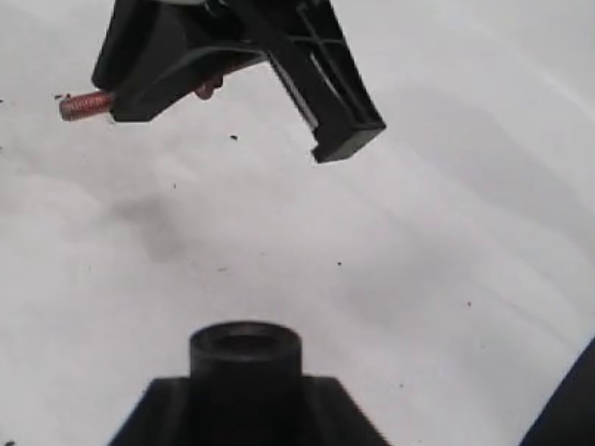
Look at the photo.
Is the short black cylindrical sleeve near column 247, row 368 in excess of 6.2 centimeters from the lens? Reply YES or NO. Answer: YES
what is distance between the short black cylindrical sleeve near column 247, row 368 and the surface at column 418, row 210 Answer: 39.8 centimeters
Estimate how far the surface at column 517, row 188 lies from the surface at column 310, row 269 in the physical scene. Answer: 25.5 centimeters
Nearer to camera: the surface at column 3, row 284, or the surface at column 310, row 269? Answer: The surface at column 3, row 284
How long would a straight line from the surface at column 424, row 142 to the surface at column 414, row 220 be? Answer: 11.0 centimeters
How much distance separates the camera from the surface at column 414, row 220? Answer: 47.8 centimeters
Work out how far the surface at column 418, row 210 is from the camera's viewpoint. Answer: 49.0 centimeters
